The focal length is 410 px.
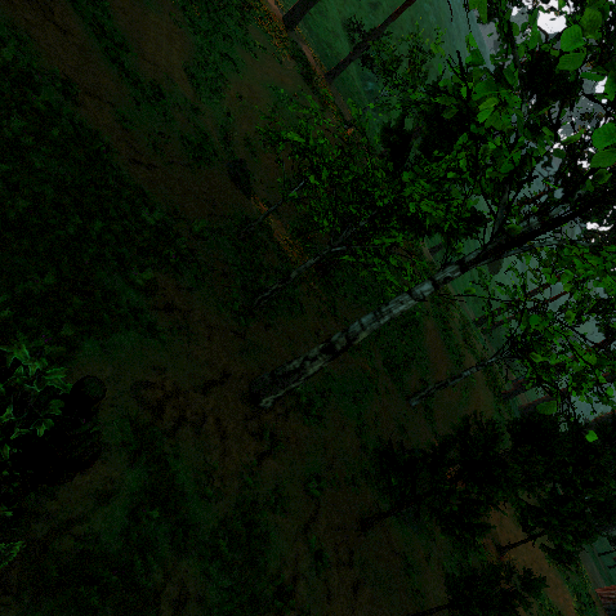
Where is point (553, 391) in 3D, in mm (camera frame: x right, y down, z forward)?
(11648, 3974, 18998)

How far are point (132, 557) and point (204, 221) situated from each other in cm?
960

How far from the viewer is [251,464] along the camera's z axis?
9215mm

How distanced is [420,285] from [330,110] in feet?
74.2

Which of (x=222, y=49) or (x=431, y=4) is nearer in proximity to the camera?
(x=222, y=49)

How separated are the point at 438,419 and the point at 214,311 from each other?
19.0 metres

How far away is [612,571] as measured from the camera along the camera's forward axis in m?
46.0

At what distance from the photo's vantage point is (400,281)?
2562cm

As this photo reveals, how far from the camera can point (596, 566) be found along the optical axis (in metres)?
36.3

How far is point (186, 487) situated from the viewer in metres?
7.54

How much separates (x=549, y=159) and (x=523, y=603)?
113ft

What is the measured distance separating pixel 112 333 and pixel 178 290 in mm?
2893

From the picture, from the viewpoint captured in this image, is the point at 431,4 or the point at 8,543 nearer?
the point at 8,543

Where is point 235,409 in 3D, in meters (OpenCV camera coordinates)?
(-1.70, 2.40, 9.63)

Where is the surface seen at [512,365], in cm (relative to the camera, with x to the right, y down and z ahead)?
(3091, 879, 6097)

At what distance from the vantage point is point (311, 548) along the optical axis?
9451 mm

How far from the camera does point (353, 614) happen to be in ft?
31.0

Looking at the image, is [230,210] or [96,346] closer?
[96,346]

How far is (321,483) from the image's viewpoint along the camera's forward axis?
10.7 m

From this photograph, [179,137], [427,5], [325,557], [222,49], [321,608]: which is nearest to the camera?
[321,608]

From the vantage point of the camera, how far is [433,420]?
79.4 feet

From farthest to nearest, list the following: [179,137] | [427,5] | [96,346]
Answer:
[427,5], [179,137], [96,346]

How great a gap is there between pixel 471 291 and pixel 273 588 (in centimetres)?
756
